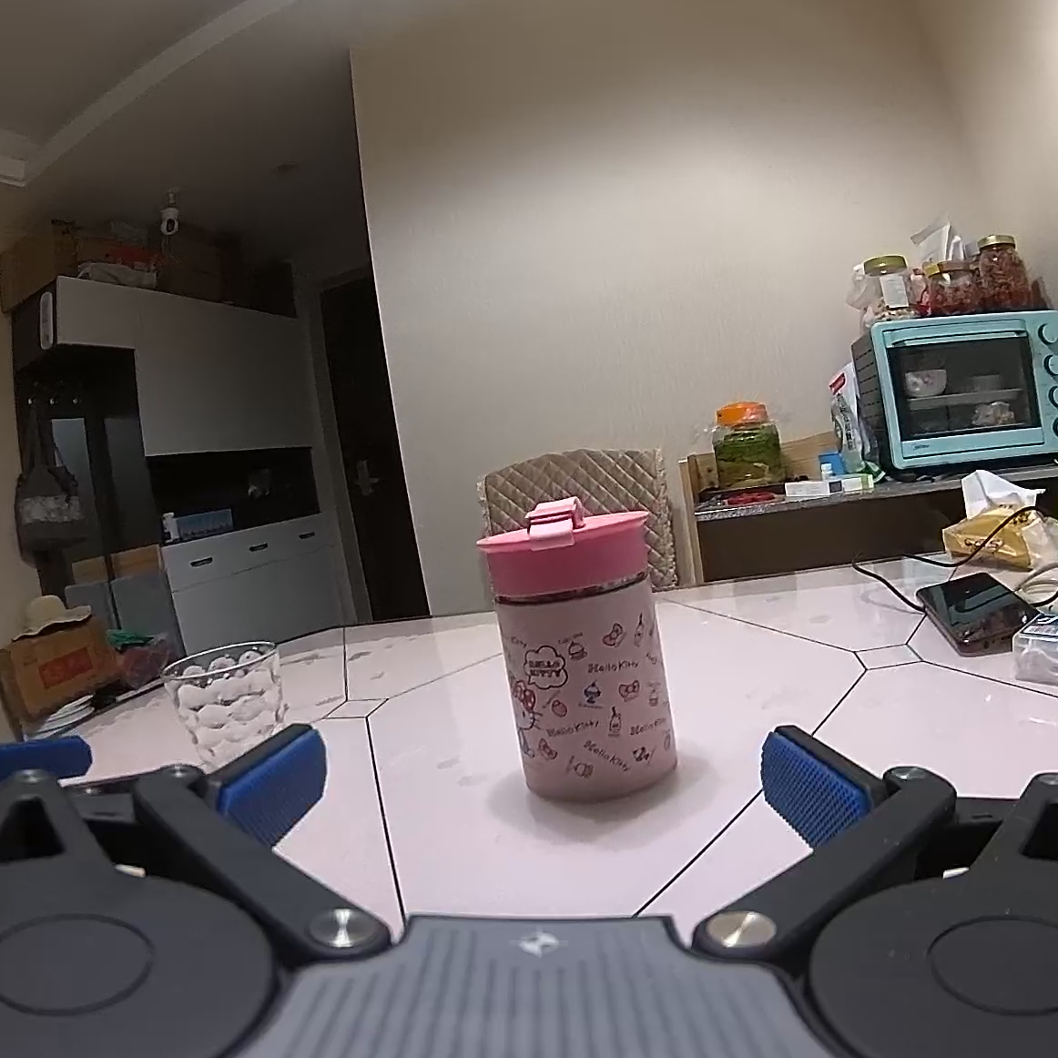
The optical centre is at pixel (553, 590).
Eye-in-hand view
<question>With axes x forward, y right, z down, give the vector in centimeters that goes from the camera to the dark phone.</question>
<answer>(47.7, 35.0, 3.0)</answer>
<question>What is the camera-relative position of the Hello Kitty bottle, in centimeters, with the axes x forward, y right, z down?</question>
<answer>(32.8, 1.4, 0.3)</answer>
